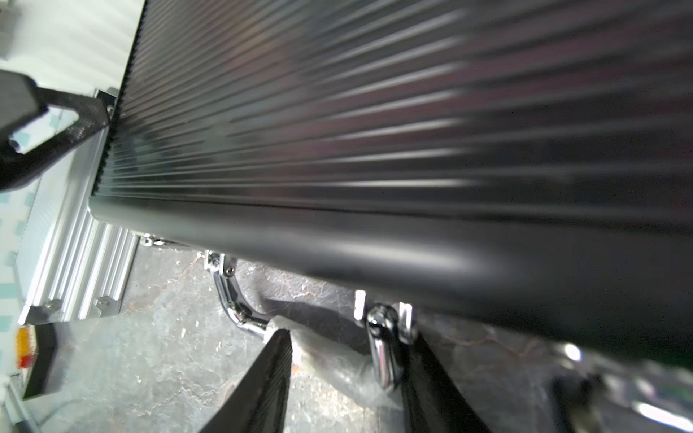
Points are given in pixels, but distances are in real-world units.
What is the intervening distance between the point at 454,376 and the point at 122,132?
23.0 cm

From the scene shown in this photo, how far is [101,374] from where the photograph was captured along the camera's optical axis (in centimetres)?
25.1

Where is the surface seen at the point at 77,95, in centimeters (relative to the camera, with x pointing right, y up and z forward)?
(-16.9, 6.8, 15.5)

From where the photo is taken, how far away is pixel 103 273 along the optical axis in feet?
0.798

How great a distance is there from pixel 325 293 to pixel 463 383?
0.065m

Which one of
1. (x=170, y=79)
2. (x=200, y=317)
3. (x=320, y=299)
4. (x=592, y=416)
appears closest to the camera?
(x=592, y=416)

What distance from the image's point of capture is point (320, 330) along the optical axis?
0.119m

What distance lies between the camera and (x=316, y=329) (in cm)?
12.0

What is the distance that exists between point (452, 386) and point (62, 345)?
522 millimetres

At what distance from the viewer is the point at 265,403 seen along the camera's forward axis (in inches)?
2.51

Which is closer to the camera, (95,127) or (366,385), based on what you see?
(366,385)

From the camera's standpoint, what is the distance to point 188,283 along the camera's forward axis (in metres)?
0.193

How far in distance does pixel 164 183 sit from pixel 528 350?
0.154 meters

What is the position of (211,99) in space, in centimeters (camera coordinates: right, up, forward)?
(-6.0, 4.7, 11.1)

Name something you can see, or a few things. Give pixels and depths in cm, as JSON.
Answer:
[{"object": "chrome handle", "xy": [322, 352], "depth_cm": 10.2}]

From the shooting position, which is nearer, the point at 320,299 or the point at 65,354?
the point at 320,299

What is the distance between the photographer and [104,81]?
341 millimetres

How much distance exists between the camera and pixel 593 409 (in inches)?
2.64
